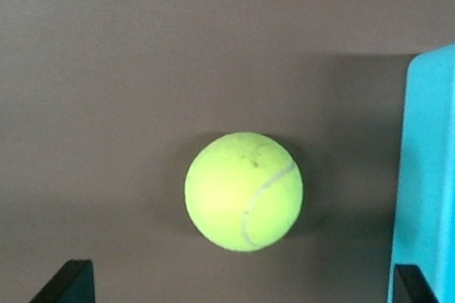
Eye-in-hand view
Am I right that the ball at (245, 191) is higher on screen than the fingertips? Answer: Yes.
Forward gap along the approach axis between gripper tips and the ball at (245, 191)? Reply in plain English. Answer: To be level with the ball at (245, 191), the gripper must still advance 9.8cm.
